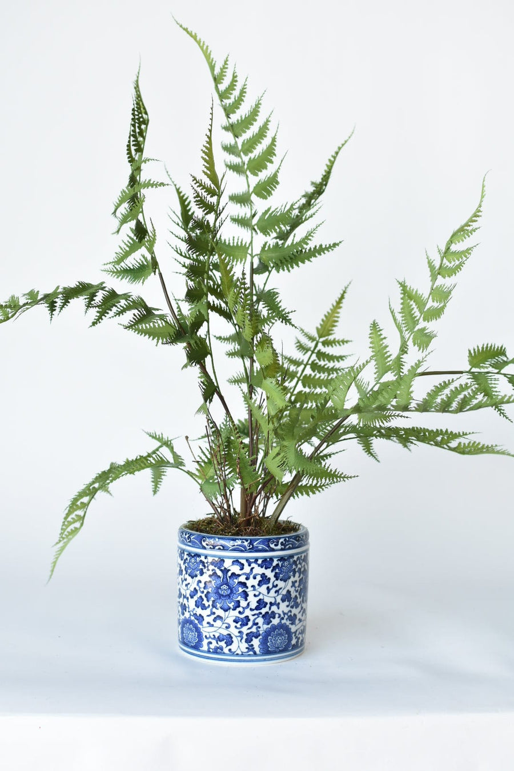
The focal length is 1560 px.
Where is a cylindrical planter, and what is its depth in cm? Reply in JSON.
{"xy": [243, 596], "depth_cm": 161.0}
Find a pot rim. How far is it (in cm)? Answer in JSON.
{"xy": [249, 537], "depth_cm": 161.2}
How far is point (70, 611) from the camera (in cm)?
182.7
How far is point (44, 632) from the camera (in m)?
1.743
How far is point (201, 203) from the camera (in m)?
1.619
